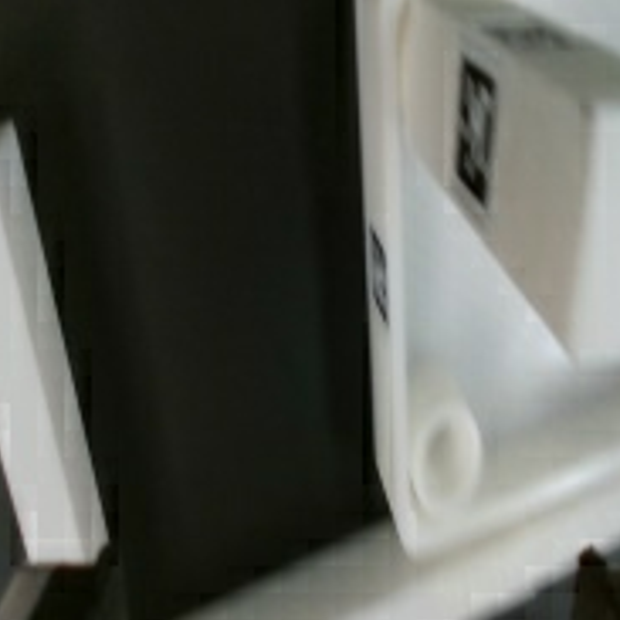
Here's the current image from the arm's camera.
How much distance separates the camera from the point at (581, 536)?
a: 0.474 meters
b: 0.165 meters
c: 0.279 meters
c

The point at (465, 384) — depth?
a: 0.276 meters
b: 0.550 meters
a

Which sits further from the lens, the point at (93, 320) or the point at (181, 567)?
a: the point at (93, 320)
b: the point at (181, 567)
b

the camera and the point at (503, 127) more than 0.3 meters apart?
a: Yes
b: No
b

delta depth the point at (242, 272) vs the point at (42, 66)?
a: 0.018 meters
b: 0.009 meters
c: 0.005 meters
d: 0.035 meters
d

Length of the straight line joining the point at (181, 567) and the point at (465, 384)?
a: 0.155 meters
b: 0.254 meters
a

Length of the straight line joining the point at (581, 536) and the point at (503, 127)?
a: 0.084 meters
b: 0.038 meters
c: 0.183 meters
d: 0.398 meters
c

